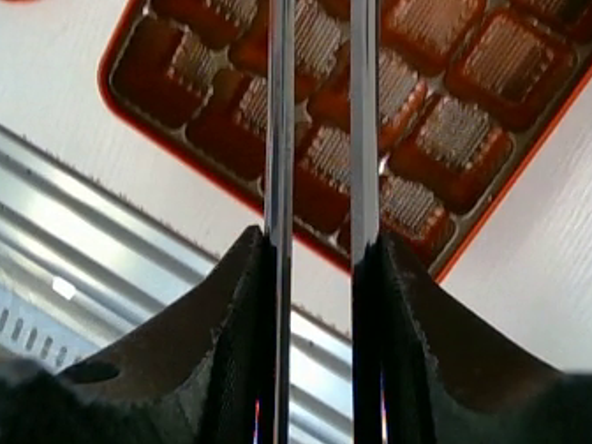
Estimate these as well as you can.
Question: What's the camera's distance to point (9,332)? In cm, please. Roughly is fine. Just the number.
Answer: 45

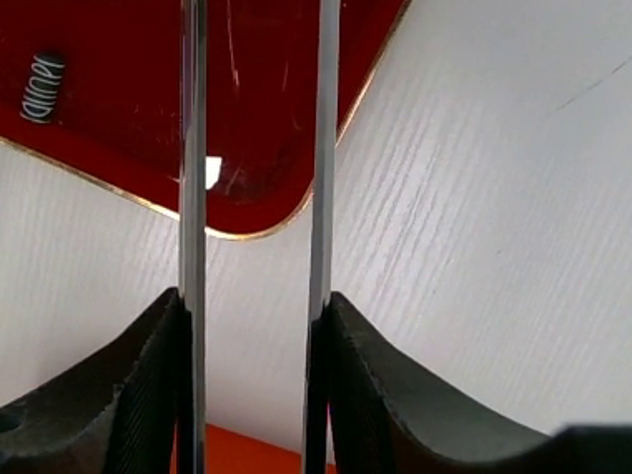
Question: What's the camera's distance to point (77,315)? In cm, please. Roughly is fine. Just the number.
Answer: 28

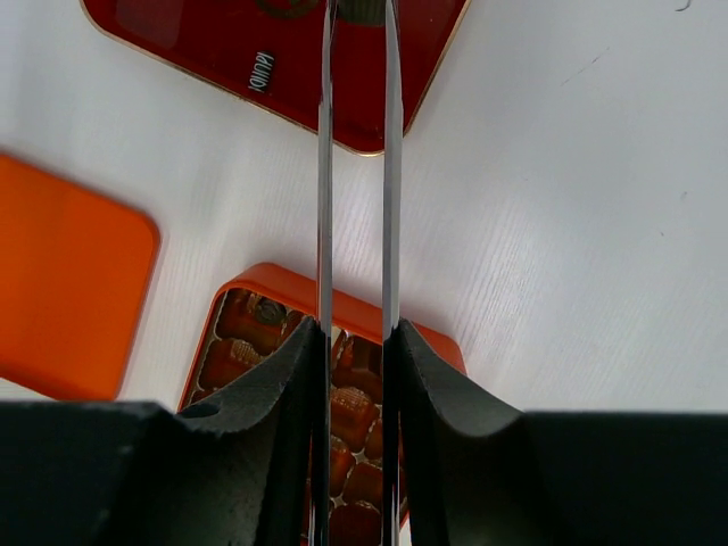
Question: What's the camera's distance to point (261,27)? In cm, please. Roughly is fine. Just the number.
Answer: 30

